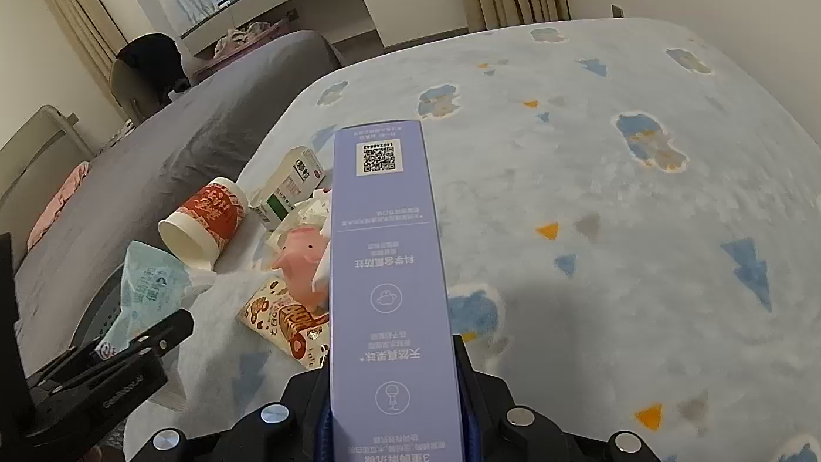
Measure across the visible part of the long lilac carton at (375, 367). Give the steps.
True span: about 3.2 cm
Opposite edges: (330, 371), (454, 362)
Span in the image = sqrt((454 - 330)^2 + (371 - 362)^2) = 124 px
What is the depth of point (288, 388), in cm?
8.9
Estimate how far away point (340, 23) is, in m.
2.157
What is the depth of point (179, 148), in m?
0.626
